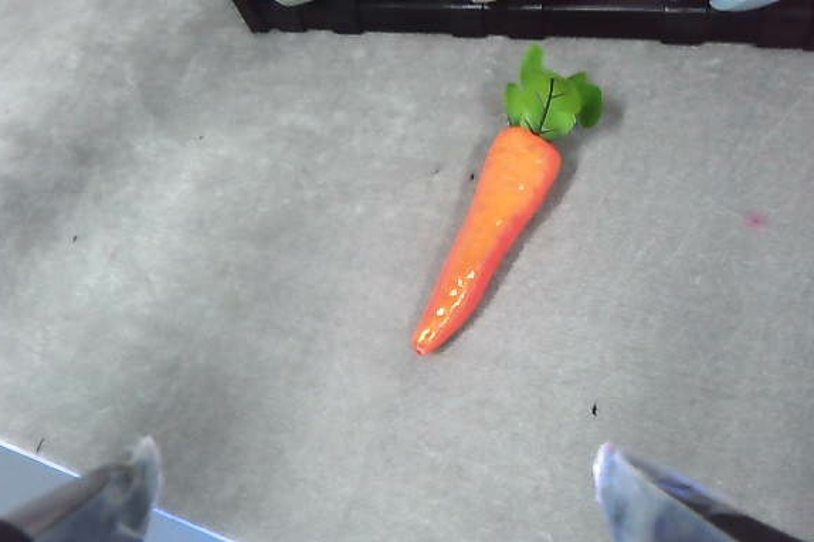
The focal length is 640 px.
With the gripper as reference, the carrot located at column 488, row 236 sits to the right.
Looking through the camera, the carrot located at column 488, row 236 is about 13.9 inches away.
